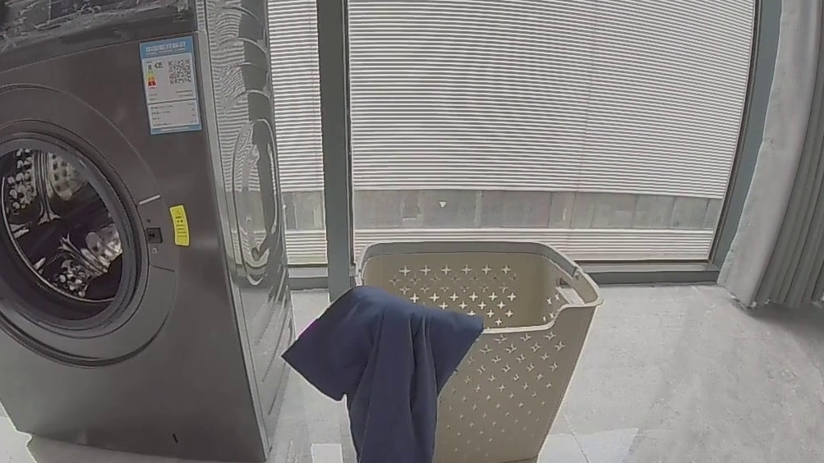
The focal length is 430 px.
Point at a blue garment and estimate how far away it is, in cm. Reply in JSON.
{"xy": [378, 348], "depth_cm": 55.9}
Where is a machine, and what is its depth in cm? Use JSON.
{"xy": [82, 116], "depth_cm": 47.0}
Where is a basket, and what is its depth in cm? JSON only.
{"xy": [531, 295], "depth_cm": 80.7}
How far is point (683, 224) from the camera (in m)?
1.334
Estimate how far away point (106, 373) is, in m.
0.657
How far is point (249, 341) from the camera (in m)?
0.648
